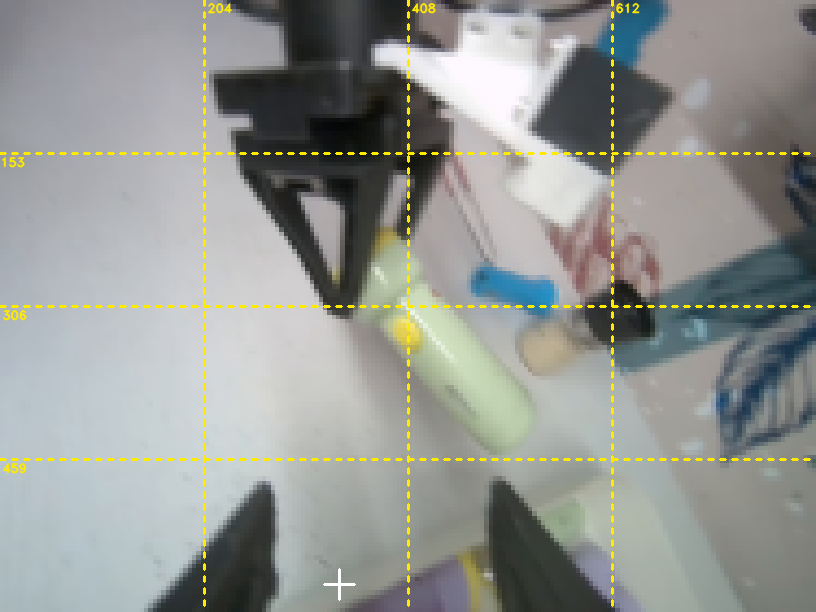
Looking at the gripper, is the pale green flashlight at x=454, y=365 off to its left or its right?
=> The pale green flashlight at x=454, y=365? right.
